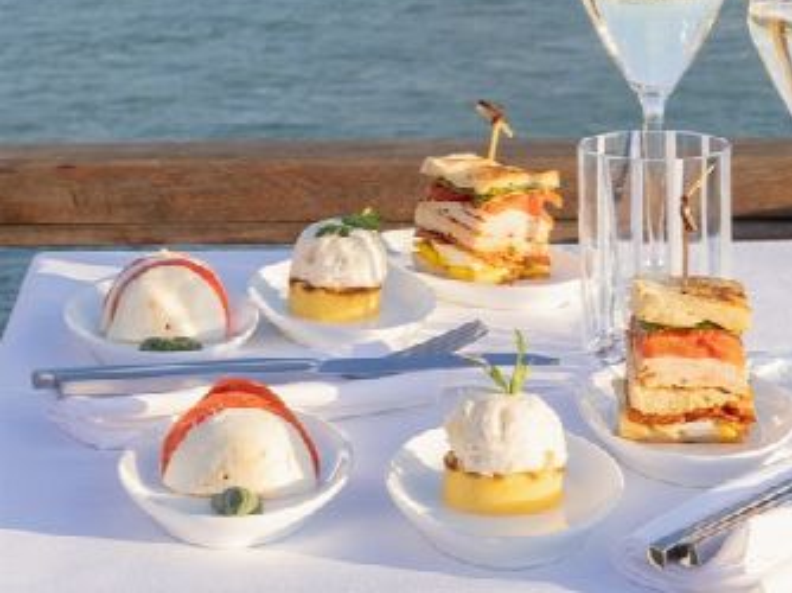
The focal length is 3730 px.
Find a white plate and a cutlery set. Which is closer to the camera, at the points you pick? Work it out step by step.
White plate: pixel (511, 530), depth ≈ 154.2 cm
Cutlery set: pixel (280, 368), depth ≈ 174.0 cm
Comparison: 154.2 < 174.0
Answer: white plate
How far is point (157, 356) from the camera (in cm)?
175.7
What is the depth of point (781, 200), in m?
2.302
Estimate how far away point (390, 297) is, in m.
1.860
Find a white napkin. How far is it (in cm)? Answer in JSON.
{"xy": [299, 394], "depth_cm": 169.7}
